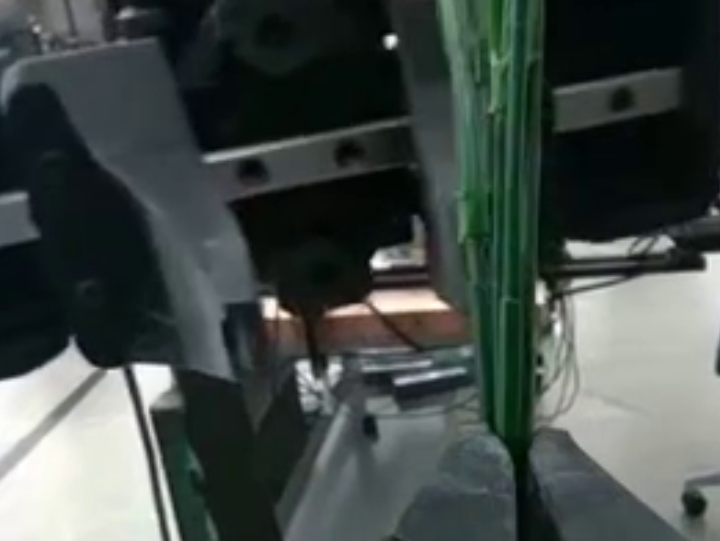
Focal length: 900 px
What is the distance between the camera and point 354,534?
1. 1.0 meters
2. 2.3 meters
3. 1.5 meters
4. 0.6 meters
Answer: 2. 2.3 meters
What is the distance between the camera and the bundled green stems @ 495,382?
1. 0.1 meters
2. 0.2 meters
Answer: 1. 0.1 meters
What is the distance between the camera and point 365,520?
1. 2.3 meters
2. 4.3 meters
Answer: 1. 2.3 meters
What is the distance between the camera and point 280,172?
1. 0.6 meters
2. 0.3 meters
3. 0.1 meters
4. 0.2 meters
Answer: 4. 0.2 meters
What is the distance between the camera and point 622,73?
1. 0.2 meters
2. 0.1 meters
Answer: 1. 0.2 meters
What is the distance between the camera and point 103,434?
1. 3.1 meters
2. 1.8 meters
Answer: 1. 3.1 meters
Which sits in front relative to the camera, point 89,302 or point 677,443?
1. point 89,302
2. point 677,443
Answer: 1. point 89,302
